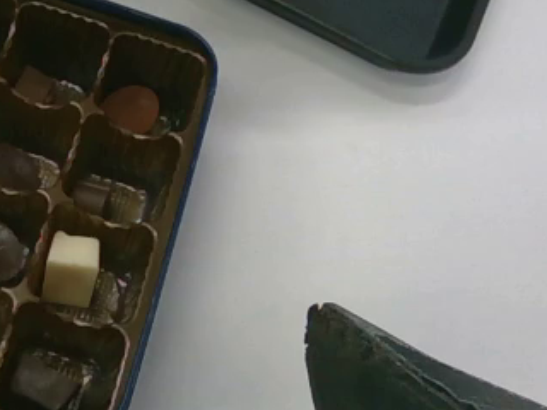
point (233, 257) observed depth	13.6 in.
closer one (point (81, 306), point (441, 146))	Point (81, 306).
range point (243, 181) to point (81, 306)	4.3 in.
